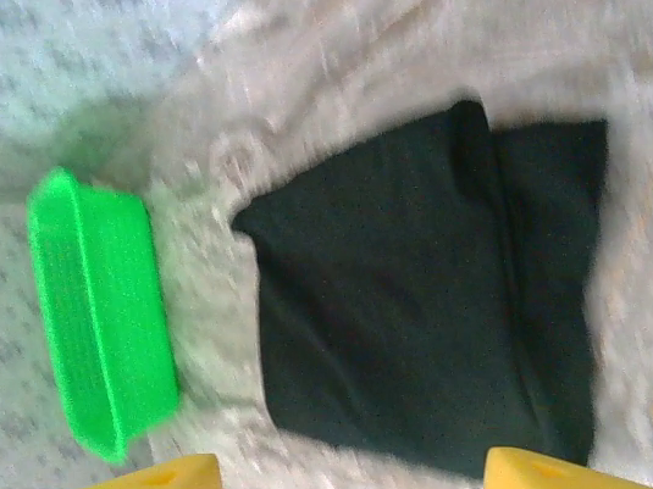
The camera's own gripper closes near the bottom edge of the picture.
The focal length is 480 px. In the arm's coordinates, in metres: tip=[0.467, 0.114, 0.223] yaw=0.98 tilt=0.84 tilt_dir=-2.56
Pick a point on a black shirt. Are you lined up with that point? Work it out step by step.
Black shirt: at (432, 317)
Spot straight below the gripper: (651, 316)
Error right in the image ≈ -0.103 m
Error up in the image ≈ -0.008 m
Image right, in the arm's axes = (cos(yaw), sin(yaw)) = (cos(0.98), sin(0.98)) = (0.557, 0.830)
Image up, in the arm's axes = (-sin(yaw), cos(yaw)) = (-0.830, 0.557)
Move = error right * image right + error up * image up = -0.103 * (0.557, 0.830) + (-0.008) * (-0.830, 0.557) = (-0.051, -0.090) m
New position = tip + move = (0.467, 0.114) + (-0.051, -0.090) = (0.416, 0.024) m
Distance to move = sqrt((-0.051)^2 + (-0.090)^2) = 0.103 m
Lined up (within 0.02 m)? 0.103 >= 0.02, so no
